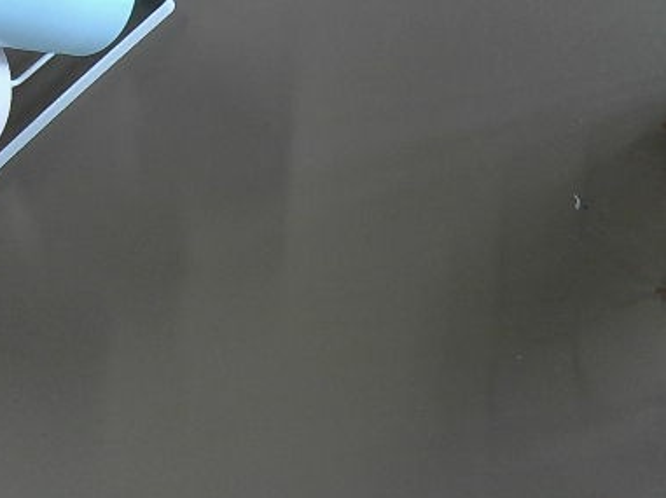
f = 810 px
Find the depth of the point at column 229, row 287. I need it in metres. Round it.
0.45 m.
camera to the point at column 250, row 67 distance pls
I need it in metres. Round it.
0.45 m.
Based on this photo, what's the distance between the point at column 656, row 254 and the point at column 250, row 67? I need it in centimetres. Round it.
24 cm.
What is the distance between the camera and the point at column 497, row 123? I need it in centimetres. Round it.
45 cm.
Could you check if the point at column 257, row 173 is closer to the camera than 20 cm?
No.
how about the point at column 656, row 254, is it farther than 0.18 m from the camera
Yes.
